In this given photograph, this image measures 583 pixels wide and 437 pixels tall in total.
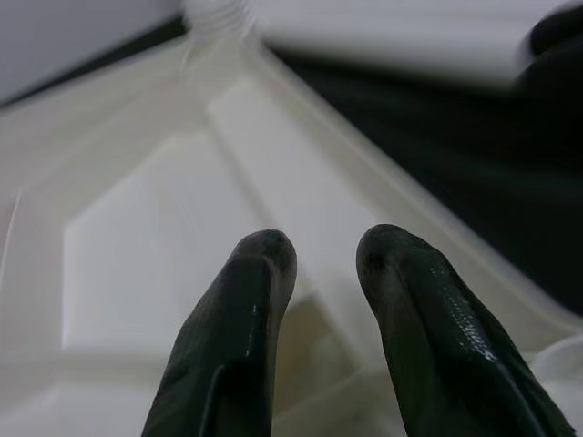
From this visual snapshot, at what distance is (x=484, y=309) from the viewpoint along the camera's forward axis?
0.208 feet

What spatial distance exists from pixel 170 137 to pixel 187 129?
1.2cm

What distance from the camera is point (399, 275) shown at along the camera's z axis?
7.3 centimetres

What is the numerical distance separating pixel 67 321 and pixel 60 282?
0.090 ft

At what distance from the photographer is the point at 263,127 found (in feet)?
0.743

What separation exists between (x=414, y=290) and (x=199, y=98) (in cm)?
23.9

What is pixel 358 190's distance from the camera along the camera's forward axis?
166mm

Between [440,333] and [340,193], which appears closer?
[440,333]

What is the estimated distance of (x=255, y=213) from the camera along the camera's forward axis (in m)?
0.177

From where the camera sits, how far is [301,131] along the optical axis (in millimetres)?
212

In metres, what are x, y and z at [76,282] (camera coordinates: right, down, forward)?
(-0.113, 0.033, 0.189)

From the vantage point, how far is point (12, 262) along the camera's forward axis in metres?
0.184

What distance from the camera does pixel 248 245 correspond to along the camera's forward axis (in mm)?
85

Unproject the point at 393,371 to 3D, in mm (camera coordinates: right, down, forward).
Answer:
(21, 33, 78)

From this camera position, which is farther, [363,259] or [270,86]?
[270,86]

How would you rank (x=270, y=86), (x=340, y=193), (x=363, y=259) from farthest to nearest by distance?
(x=270, y=86)
(x=340, y=193)
(x=363, y=259)

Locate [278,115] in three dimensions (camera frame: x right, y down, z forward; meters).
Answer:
(-0.010, -0.065, 0.230)

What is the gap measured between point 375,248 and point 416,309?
0.024 m

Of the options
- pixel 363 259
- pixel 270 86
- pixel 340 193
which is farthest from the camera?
pixel 270 86

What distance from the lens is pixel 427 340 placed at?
0.199 feet

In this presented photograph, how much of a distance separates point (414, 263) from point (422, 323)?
13 mm

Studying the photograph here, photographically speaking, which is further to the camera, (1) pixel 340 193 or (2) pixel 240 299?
(1) pixel 340 193
